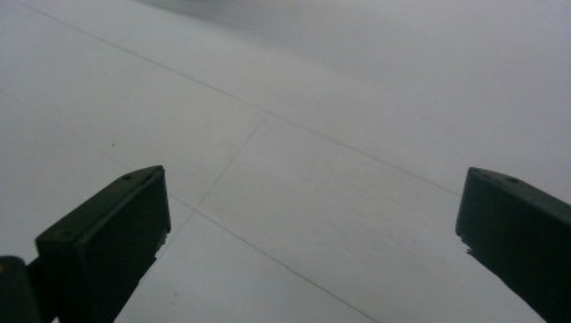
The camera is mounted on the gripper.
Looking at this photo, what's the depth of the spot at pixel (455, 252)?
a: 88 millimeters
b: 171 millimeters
b

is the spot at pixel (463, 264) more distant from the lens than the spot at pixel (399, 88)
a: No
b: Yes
a

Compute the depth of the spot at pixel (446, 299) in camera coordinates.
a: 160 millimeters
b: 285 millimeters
a

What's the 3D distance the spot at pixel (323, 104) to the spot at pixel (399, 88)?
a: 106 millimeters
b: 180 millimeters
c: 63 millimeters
c

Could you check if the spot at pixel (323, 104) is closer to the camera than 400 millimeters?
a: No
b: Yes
b

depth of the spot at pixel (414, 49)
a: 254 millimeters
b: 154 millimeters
a

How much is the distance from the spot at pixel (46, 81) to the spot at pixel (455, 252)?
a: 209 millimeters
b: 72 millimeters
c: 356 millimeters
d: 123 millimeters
c

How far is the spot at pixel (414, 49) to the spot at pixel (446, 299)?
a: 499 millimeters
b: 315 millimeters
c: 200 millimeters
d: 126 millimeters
c

